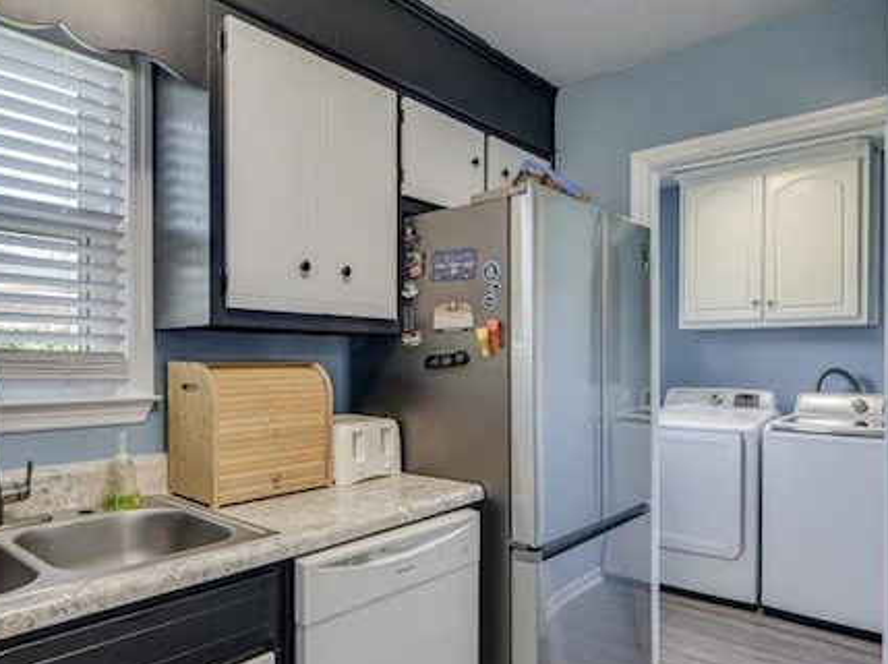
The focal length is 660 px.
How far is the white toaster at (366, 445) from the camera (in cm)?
209.4
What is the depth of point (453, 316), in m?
2.064
